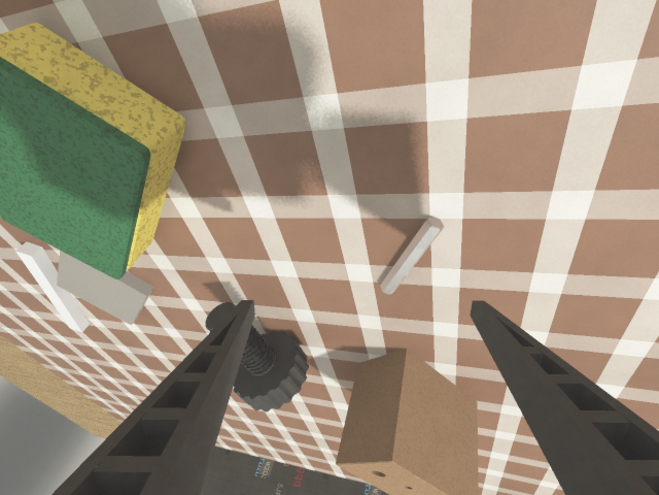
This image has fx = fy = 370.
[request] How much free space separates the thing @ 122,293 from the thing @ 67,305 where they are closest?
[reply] ~4 mm
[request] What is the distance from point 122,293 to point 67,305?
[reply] ~81 mm
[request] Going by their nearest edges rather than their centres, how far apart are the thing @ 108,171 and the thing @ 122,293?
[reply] ~46 mm
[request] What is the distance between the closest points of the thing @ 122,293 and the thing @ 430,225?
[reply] ~161 mm
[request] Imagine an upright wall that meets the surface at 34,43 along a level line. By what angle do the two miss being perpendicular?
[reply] ~90°
